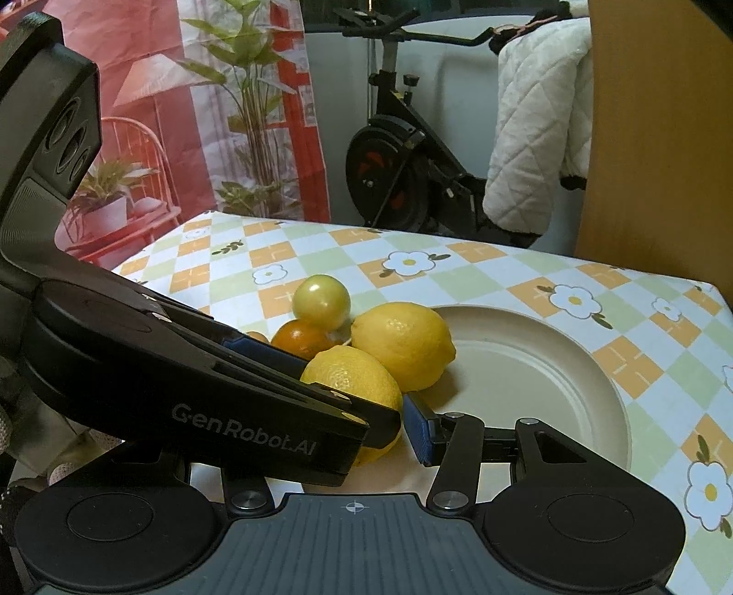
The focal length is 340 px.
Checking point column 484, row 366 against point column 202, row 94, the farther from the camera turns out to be point column 202, row 94.
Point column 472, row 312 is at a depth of 0.240 meters.
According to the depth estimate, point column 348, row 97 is 1.285 meters from the camera.
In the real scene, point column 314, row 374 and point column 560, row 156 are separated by 0.657 meters, point to point.
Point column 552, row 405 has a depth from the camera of 0.184 meters.
